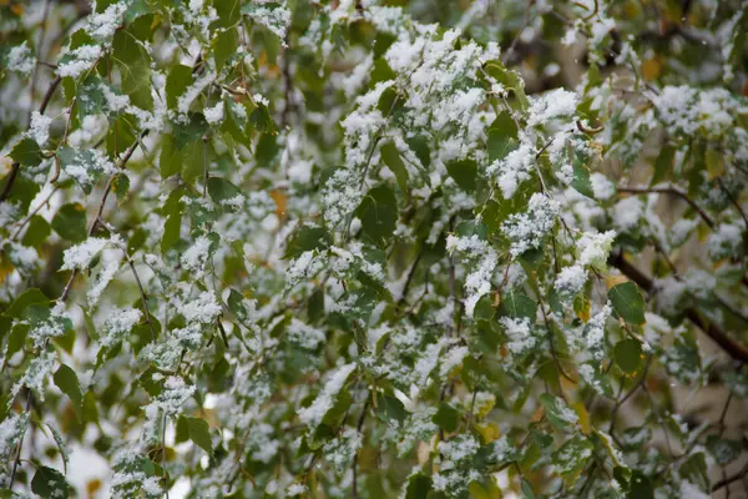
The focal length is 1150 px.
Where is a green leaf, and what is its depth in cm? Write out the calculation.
Pixel: (135, 62)
Endpoints: (130, 24), (141, 107)
Apparent size = sqrt((141 - 130)^2 + (107 - 24)^2) = 84 px
Real size: about 6.0 cm
Distance from the camera = focal length * real size / apparent size = 1150 * 6.0 / 84 = 82.1 cm
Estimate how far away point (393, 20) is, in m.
1.016
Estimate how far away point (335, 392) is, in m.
0.909
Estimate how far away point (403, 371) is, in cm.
88.6
